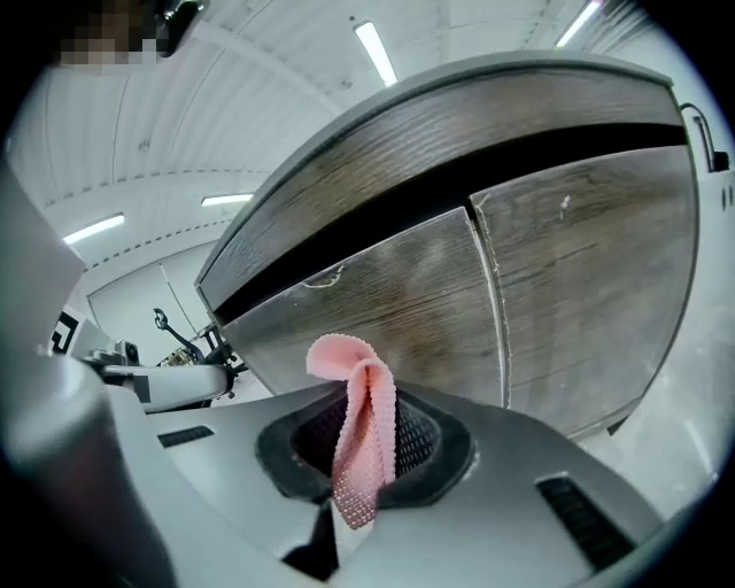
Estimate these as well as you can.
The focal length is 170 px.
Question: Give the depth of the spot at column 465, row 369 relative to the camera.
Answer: 15.1 cm

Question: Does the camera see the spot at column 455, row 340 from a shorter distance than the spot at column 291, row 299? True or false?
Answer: true

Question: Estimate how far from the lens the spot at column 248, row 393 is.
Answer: 134.3 cm

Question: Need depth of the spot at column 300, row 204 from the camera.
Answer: 12.6 cm

